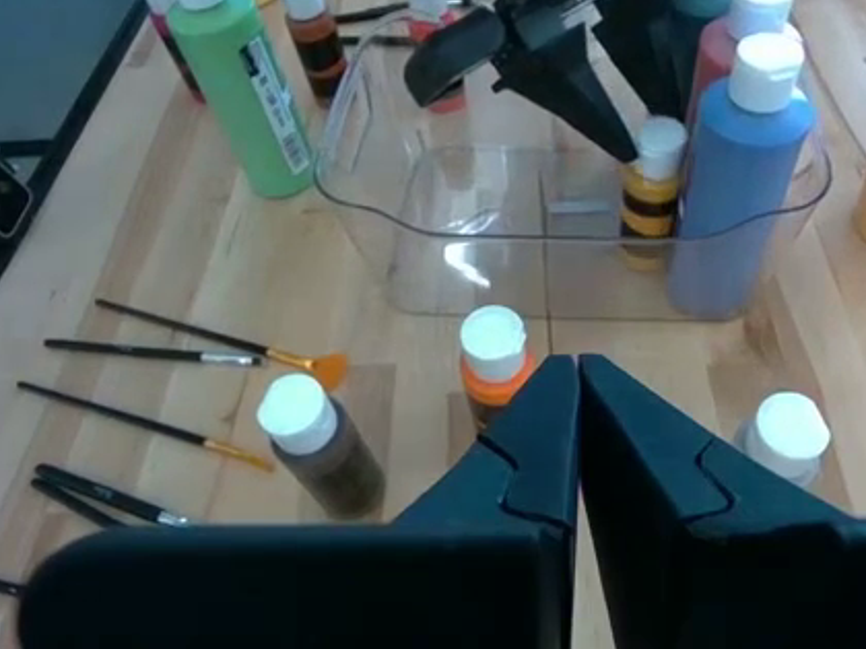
Operator: Who's farther from the camera here, the white cap seen at column 295, row 413 or the small yellow-banded bottle seen at column 662, row 137?
Robot: The small yellow-banded bottle.
Operator: Between the small yellow-banded bottle seen at column 662, row 137 and the white cap seen at column 295, row 413, how far is it?
Robot: 8.5 in.
Operator: Tell me the width of the white cap seen at column 295, row 413 in the real world.
Robot: 1.2 in.
